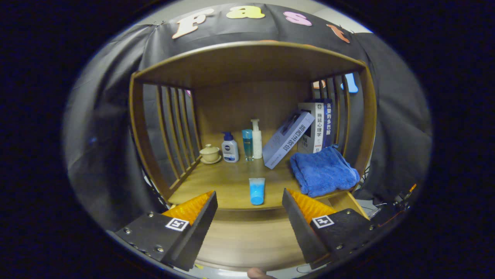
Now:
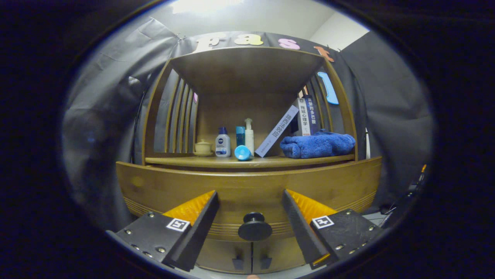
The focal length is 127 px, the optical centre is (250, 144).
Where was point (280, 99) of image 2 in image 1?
[291, 89]
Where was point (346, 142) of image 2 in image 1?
[349, 180]
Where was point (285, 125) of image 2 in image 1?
[298, 137]
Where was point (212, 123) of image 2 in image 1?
[213, 120]
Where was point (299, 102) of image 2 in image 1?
[317, 109]
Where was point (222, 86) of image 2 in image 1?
[217, 80]
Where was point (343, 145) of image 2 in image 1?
[346, 183]
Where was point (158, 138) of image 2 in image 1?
[160, 144]
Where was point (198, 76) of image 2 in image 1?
[183, 78]
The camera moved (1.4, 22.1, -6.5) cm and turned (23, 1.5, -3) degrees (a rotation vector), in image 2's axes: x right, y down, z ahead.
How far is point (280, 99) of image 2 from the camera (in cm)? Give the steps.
In image 1: (291, 89)
Lens distortion: too large to triangulate
Depth by eye ~ 64.6 cm
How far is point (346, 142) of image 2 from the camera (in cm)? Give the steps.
In image 1: (349, 180)
Lens distortion: too large to triangulate
Depth by eye ~ 24.2 cm
